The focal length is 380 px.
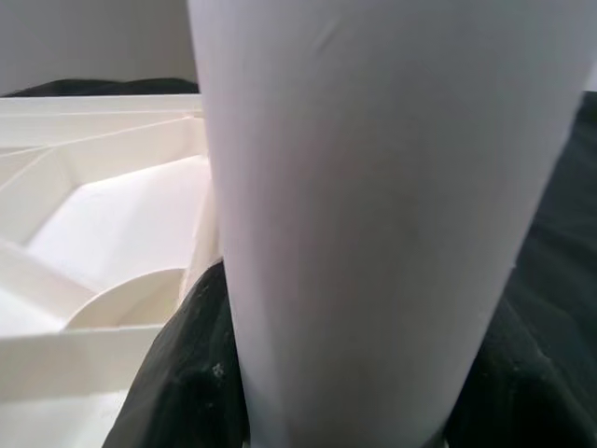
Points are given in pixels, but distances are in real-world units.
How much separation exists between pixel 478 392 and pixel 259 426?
35 millimetres

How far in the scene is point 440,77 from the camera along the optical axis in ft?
0.138

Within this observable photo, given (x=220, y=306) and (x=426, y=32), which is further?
(x=220, y=306)

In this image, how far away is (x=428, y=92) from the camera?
0.043 m

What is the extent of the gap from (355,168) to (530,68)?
2.3 centimetres

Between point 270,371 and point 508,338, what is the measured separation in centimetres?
3.7

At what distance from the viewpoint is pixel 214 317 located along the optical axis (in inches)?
2.42

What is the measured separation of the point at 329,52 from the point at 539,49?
24 millimetres

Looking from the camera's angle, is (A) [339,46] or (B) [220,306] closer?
(A) [339,46]

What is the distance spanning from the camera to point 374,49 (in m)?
0.041

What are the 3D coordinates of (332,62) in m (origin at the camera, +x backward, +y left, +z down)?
(-0.043, -0.004, -0.018)

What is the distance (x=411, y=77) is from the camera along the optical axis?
42 millimetres

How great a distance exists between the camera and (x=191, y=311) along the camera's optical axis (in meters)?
0.064

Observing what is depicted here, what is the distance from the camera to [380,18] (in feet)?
0.134

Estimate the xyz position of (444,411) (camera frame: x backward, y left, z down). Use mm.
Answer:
(-60, -23, 30)

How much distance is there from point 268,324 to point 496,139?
0.128 ft

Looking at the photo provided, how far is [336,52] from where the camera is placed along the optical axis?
0.042 metres

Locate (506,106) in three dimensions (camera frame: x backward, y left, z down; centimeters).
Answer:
(-4.5, -2.5, -1.4)

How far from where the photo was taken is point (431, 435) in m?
0.061
